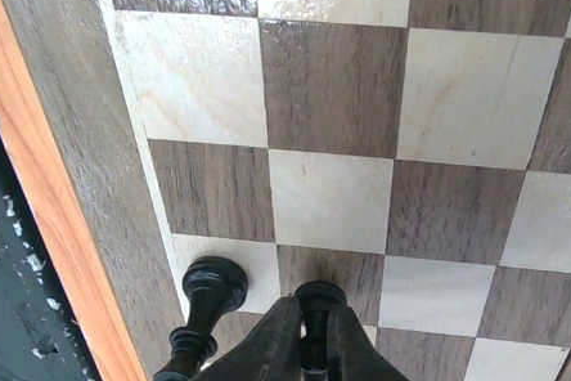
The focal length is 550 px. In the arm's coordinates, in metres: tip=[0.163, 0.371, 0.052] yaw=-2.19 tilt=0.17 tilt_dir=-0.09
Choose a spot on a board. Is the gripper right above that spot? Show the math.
Board: pixel (466, 94)
Spot straight below the gripper: (319, 280)
Error right in the picture ≈ 0.033 m
Error up in the picture ≈ 0.059 m
Picture right, in the arm's axes = (cos(yaw), sin(yaw)) = (cos(-2.19), sin(-2.19)) = (-0.580, -0.814)
Picture up, in the arm's axes = (-sin(yaw), cos(yaw)) = (0.814, -0.580)
Move = error right × picture right + error up × picture up = 0.033 × (-0.580, -0.814) + 0.059 × (0.814, -0.580) = (0.029, -0.061) m
New position = tip + move = (0.163, 0.371) + (0.029, -0.061) = (0.192, 0.310) m
Distance to move = √(0.029² + (-0.061)²) = 0.068 m
Lined up (within 0.02 m)? 0.068 ≥ 0.02, so no
